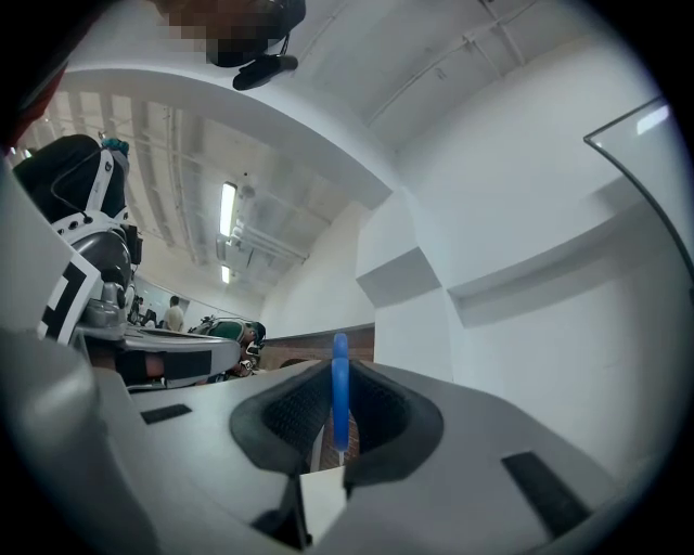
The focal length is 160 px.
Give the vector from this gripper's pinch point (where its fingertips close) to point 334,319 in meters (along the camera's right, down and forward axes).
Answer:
(-0.087, 0.296, 1.252)

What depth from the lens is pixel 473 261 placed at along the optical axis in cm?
58.0

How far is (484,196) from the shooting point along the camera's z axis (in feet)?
1.987

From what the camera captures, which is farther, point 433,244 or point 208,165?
point 208,165

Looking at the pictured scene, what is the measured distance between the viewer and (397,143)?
54.56 inches

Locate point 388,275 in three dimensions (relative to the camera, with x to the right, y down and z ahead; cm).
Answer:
(21.1, -1.1, 78.2)

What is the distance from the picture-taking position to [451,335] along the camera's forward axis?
0.535 meters

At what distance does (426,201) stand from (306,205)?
5.957ft

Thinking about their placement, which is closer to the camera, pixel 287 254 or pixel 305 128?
pixel 305 128

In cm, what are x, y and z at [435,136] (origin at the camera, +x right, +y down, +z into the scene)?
(78.9, -125.2, 105.8)

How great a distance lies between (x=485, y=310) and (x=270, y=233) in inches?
127.88

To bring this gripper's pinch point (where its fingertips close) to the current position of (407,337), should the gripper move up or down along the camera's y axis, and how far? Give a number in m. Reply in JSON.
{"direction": "down", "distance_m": 0.215}

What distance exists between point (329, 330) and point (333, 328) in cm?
7.3

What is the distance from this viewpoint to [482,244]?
1.861 ft

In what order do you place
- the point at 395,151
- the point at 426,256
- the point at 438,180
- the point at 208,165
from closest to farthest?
the point at 426,256, the point at 438,180, the point at 395,151, the point at 208,165

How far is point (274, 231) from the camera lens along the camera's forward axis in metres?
2.835

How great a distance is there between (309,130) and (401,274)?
887mm

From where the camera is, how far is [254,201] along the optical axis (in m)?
2.298

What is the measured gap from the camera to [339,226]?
6.935 ft

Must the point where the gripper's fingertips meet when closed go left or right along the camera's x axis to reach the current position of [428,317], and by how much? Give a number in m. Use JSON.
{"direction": "right", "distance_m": 0.360}

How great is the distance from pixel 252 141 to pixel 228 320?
2274 mm

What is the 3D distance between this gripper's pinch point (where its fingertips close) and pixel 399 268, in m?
0.679

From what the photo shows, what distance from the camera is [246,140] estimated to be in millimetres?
1619

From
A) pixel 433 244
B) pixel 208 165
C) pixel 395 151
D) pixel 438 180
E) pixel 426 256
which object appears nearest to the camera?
pixel 426 256

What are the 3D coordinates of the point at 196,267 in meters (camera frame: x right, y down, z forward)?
(-5.061, -0.375, 4.426)

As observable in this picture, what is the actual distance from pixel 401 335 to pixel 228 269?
14.806 feet

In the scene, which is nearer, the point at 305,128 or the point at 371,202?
the point at 305,128
